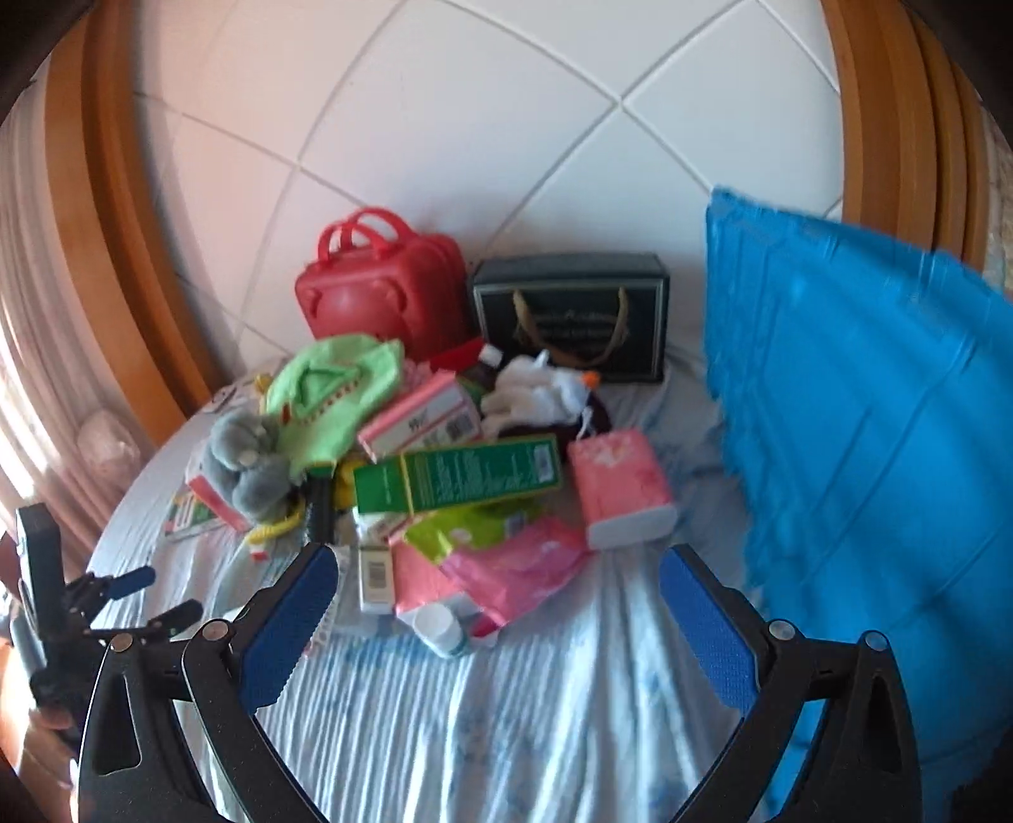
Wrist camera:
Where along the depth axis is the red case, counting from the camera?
19.8 inches
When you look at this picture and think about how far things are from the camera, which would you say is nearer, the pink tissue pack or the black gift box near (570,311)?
the pink tissue pack
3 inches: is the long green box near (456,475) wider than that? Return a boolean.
false
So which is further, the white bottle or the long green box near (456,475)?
the long green box
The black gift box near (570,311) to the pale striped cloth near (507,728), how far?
19.1 inches
